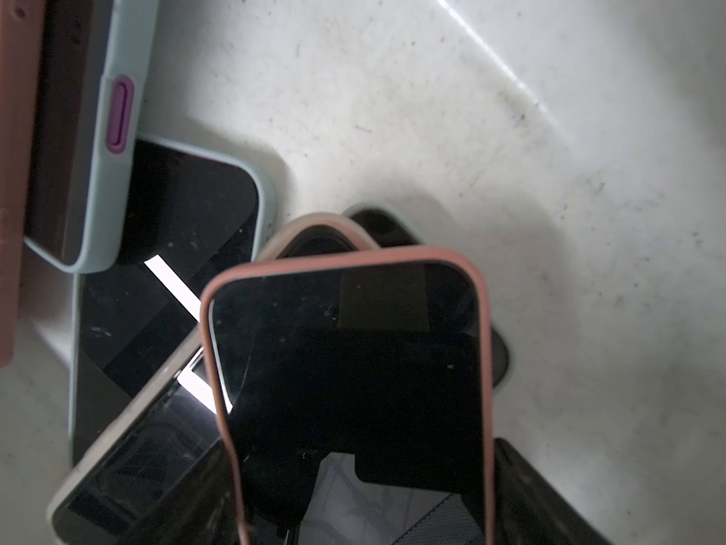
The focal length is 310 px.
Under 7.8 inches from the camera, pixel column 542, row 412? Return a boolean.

true

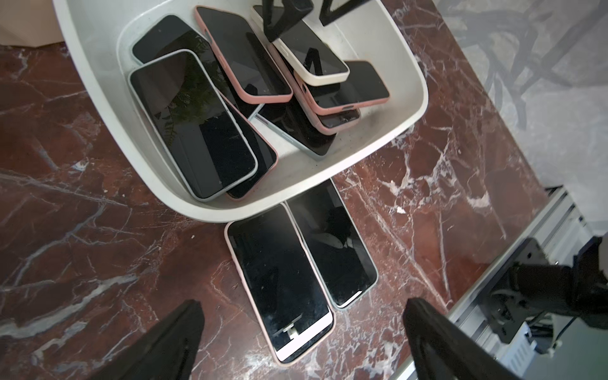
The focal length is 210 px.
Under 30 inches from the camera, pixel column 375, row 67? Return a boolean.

true

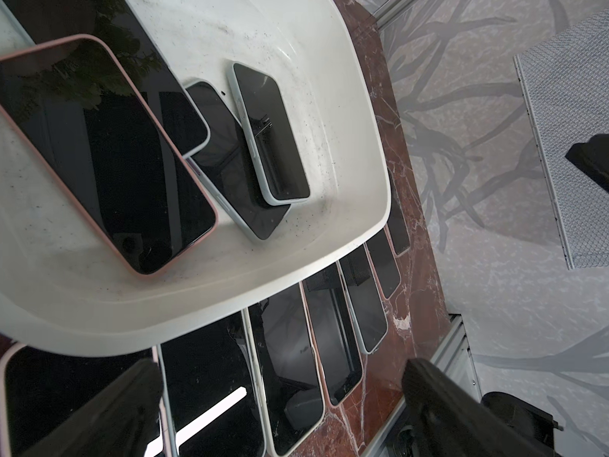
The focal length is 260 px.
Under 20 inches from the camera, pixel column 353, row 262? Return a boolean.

true

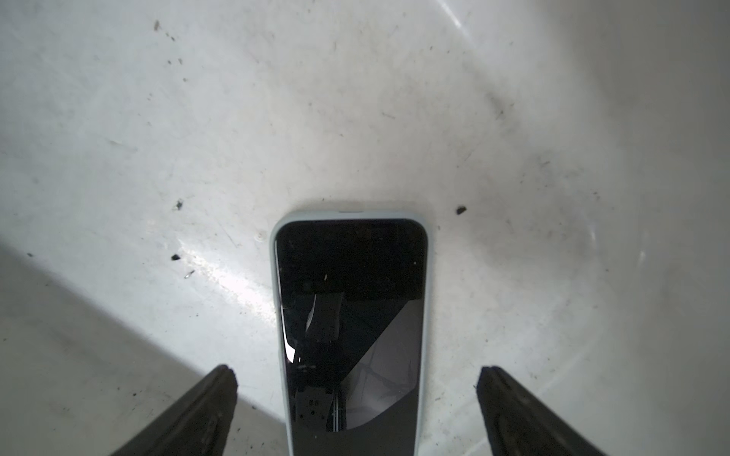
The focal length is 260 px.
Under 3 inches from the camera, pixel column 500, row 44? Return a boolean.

false

